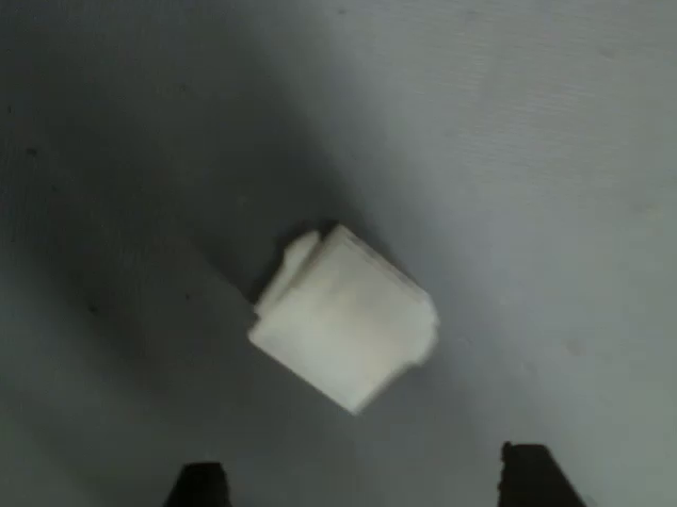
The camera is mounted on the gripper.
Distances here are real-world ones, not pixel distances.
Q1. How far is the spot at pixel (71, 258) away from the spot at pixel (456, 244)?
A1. Roughly 7.0 cm.

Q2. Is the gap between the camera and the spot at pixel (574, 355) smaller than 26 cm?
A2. Yes.

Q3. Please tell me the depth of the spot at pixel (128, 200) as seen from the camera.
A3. Roughly 11.4 cm.

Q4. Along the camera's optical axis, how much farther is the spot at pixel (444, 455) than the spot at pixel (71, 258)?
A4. Roughly 2.1 cm.

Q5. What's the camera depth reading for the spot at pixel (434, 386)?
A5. Roughly 13.2 cm.

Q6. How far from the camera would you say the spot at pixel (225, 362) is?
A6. Roughly 12.7 cm.

